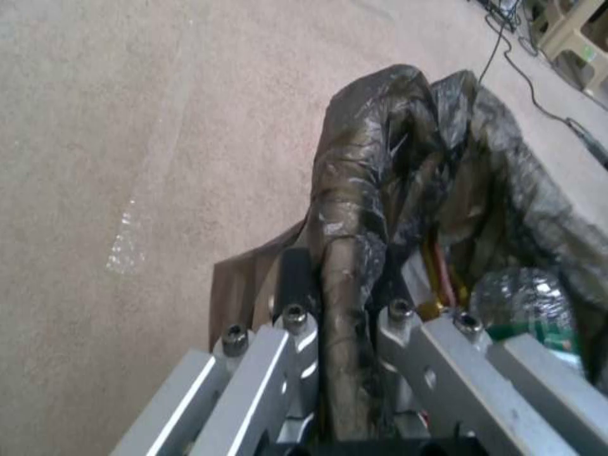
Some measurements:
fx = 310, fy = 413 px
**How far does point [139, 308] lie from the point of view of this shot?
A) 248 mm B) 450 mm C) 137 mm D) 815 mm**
B

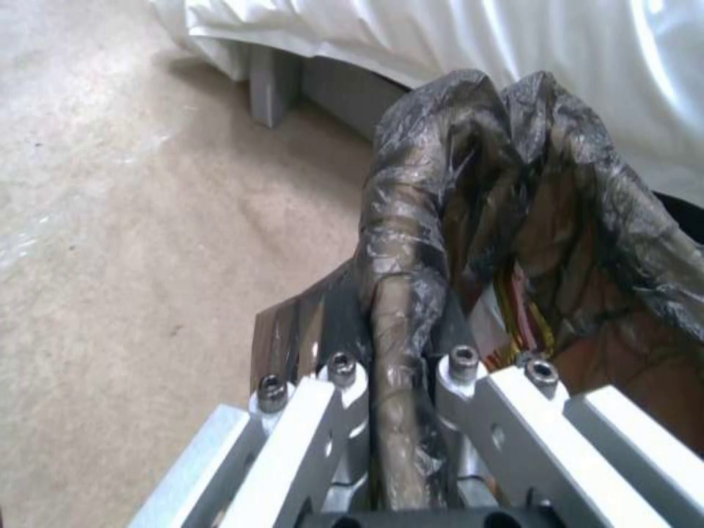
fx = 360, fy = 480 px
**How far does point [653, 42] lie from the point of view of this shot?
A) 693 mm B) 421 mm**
B

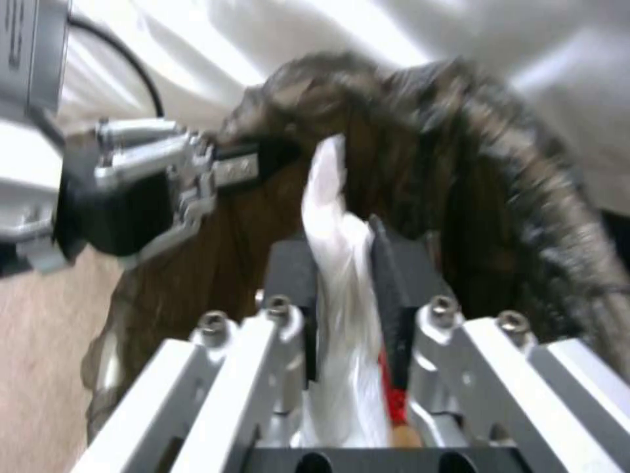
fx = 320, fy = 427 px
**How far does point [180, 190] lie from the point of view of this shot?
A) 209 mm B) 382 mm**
A

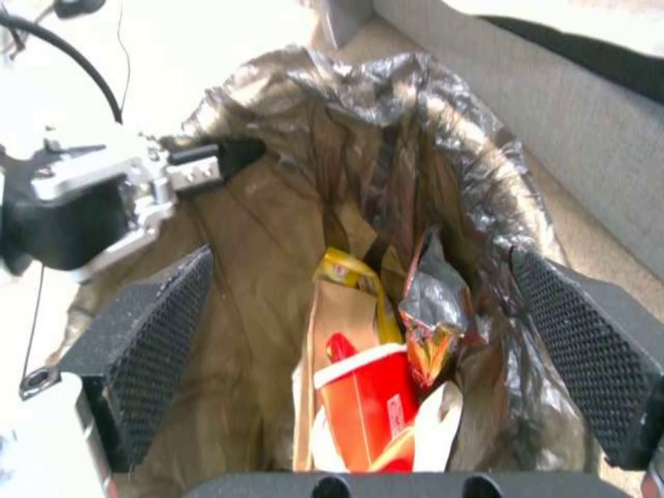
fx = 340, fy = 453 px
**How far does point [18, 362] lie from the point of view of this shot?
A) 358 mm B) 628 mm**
B

